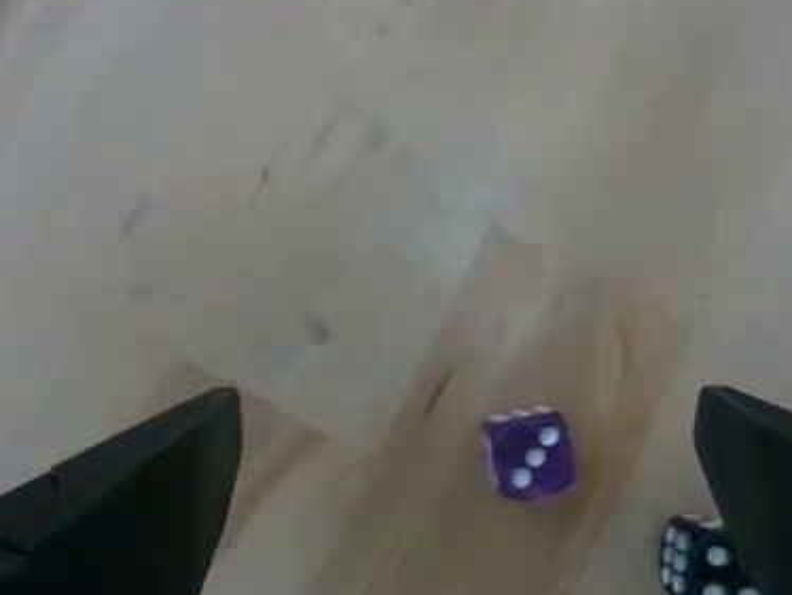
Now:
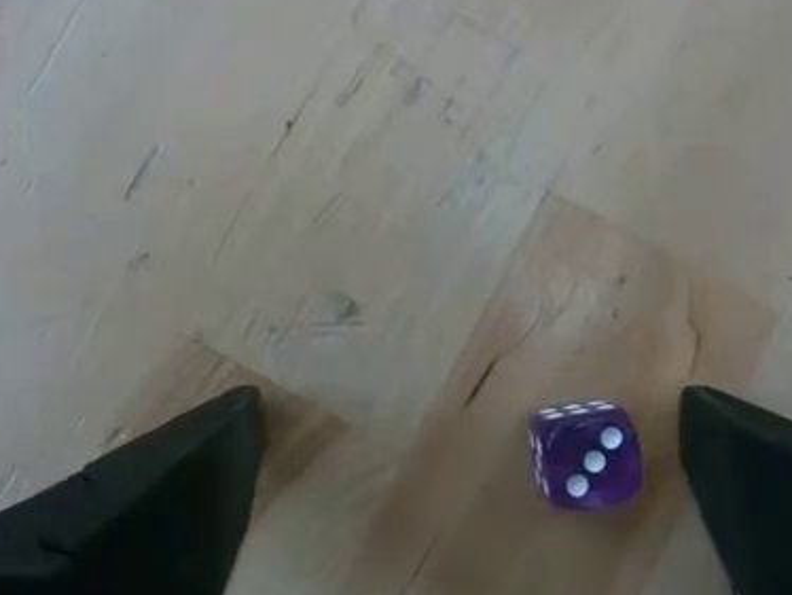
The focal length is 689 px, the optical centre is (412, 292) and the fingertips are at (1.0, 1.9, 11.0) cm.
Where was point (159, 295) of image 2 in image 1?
[154, 322]
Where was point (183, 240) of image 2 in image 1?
[173, 272]
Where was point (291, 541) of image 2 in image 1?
[271, 537]
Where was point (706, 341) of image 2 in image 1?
[632, 354]
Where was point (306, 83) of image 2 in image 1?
[279, 136]
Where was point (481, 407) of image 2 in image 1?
[438, 414]
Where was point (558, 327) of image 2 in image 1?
[503, 343]
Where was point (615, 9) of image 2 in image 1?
[544, 66]
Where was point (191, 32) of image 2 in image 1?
[178, 95]
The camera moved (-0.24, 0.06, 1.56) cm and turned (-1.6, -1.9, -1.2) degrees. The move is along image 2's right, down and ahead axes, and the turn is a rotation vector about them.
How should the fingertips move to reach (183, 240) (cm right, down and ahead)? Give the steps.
In image 1: (173, 272)
Lens distortion: small
Corrected for the turn = (173, 272) rotated by (1.6, 1.9, 1.2) degrees = (199, 248)
Disparity in x = 199 - 183 = 16 px
Pixels from centre = 199 - 412 = -213 px
Depth = (focal length * move right - pixels from centre * move ahead) / disparity = (689 * (-0.24) - (-213) * 1.56) / 16 = (-165.36 - (-332.28)) / 16 = 166.92 / 16 = 10.4 cm
Right of the camera = (x - centre x) * depth / focal length = (183 - 412) * 10.4 / 689 = -3.5 cm
Down from the camera = (y - centre y) * depth / focal length = (240 - 292) * 10.4 / 689 = -0.8 cm
Offset = (right, down, depth) - fingertips = (-3.5, -0.8, 10.4) - (1.0, 1.9, 11.0) = (-4.5, -2.7, -0.6) cm
Between the fingers? no
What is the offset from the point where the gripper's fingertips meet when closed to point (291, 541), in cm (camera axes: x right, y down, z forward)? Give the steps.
In image 1: (271, 537)
Lens distortion: small
Corrected for the turn = (271, 537) rotated by (1.6, 1.9, 1.2) degrees = (291, 511)
Disparity in y = 511 - 541 = -30 px
Pixels from centre = 511 - 292 = 219 px
Depth = (focal length * move down - pixels from centre * move ahead) / disparity = (689 * 0.06 - 219 * 1.56) / (-30) = (41.34 - 341.64) / (-30) = -300.3 / (-30) = 10.0 cm
Right of the camera = (x - centre x) * depth / focal length = (291 - 412) * 10.0 / 689 = -1.8 cm
Down from the camera = (y - centre y) * depth / focal length = (541 - 292) * 10.0 / 689 = 3.6 cm
Offset = (right, down, depth) - fingertips = (-1.8, 3.6, 10.0) - (1.0, 1.9, 11.0) = (-2.8, 1.7, -1.0) cm
Between the fingers? maybe
